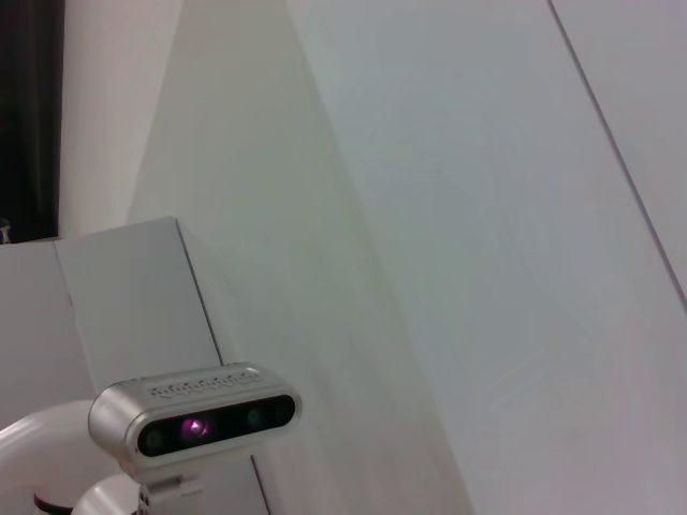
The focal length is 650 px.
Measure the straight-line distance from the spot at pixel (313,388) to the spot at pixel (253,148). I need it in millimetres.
about 420 millimetres
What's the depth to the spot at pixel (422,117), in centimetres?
about 69.5 centimetres
